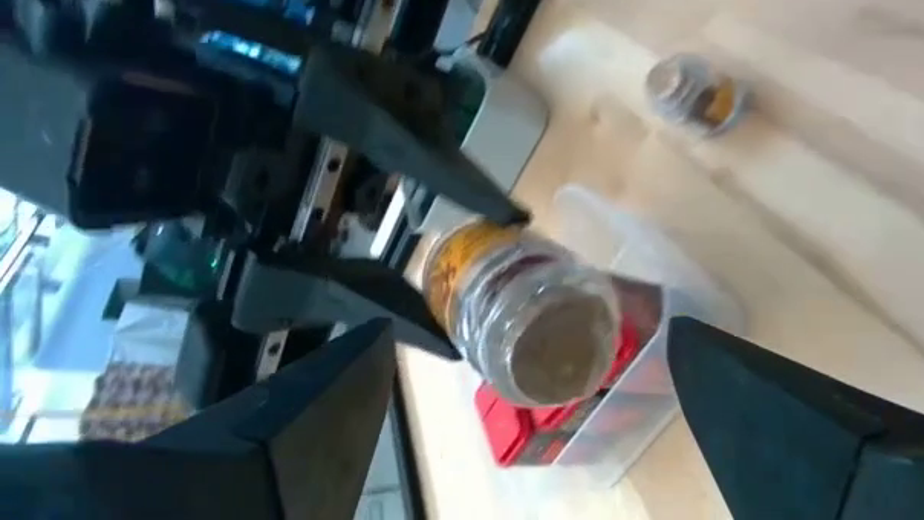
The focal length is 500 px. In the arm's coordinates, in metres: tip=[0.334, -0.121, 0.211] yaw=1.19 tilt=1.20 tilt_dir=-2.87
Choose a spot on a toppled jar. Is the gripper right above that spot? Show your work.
Toppled jar: at (522, 303)
Spot straight below the gripper: (541, 336)
Gap right in the picture ~ 0.000 m
Gap up in the picture ~ 0.006 m
Picture right, in the arm's axes = (cos(yaw), sin(yaw)) = (cos(1.19), sin(1.19)) = (0.372, 0.928)
Picture up, in the arm's axes = (-sin(yaw), cos(yaw)) = (-0.928, 0.372)
Move = gap right * picture right + gap up * picture up = 0.000 * (0.372, 0.928) + 0.006 * (-0.928, 0.372) = (-0.006, 0.002) m
New position = tip + move = (0.334, -0.121) + (-0.006, 0.002) = (0.328, -0.119) m
Distance to move = sqrt((-0.006)**2 + 0.002**2) = 0.006 m
Lined up (within 0.02 m)? 0.006 < 0.02, so yes
